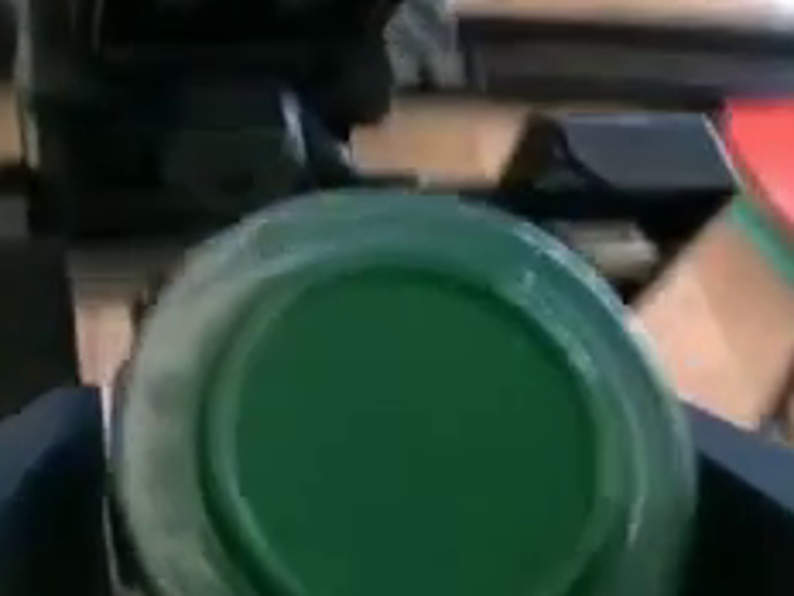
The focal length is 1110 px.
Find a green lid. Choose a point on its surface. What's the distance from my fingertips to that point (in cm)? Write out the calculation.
Where the fingertips would meet: at (364, 432), depth ≈ 10.9 cm
Green lid: at (395, 460), depth ≈ 7.9 cm
Ahead = object depth − fingertip depth = 7.9 − 10.9 = -3.0 cm
Right of the fingertips ≈ -0.1 cm
Down from the fingertips ≈ -0.3 cm
Straight-line distance = √(ahead² + right² + down²) = √((-3.0)² + (-0.1)² + (-0.3)²) = 3.0 cm
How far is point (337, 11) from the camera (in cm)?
16.3
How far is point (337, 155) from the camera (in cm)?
19.0
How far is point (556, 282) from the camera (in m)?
0.086
